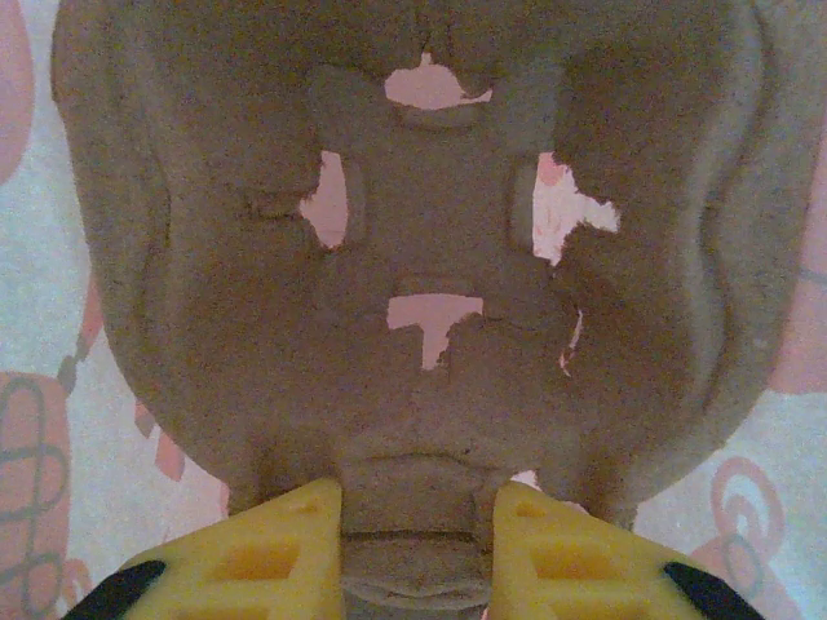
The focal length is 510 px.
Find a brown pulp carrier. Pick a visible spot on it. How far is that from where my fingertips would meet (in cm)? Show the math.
Where the fingertips would meet: at (416, 510), depth ≈ 9.3 cm
Brown pulp carrier: at (414, 258), depth ≈ 9.8 cm
Ahead = object depth − fingertip depth = 9.8 − 9.3 = 0.5 cm
Right of the fingertips ≈ 0.0 cm
Down from the fingertips ≈ -4.7 cm
Total distance = √(ahead² + right² + down²) = √(0.5² + 0.0² + (-4.7)²) = 4.7 cm
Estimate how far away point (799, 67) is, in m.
0.064
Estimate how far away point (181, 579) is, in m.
0.061
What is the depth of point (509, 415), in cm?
8.8
